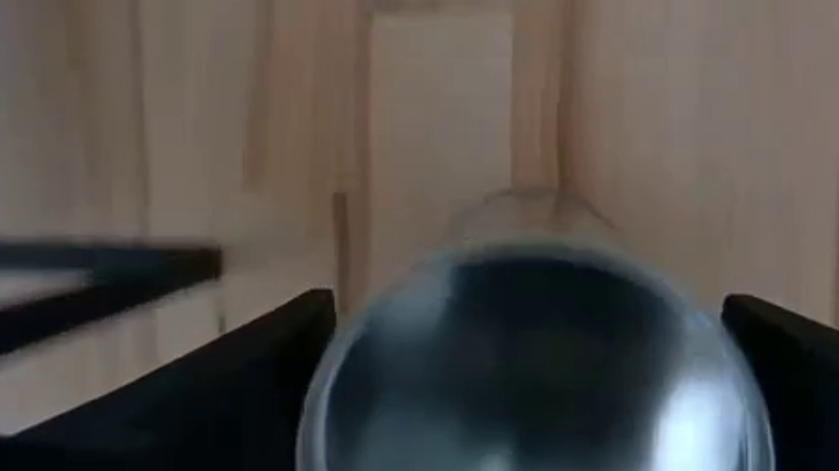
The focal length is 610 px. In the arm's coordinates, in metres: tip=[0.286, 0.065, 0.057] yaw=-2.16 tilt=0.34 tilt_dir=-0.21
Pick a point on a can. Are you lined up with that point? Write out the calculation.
Can: at (535, 393)
Spot straight below the gripper: (543, 325)
Error right in the picture ≈ 0.000 m
Error up in the picture ≈ -0.005 m
Picture right, in the arm's axes = (cos(yaw), sin(yaw)) = (cos(-2.16), sin(-2.16)) = (-0.556, -0.831)
Picture up, in the arm's axes = (-sin(yaw), cos(yaw)) = (0.831, -0.556)
Move = error right · picture right + error up · picture up = 0.000 · (-0.556, -0.831) + (-0.005) · (0.831, -0.556) = (-0.004, 0.003) m
Goal = tip + move = (0.286, 0.065) + (-0.004, 0.003) = (0.282, 0.068) m
Distance to move = √((-0.004)² + 0.003²) = 0.005 m
Lined up (within 0.02 m)? 0.005 < 0.02, so yes
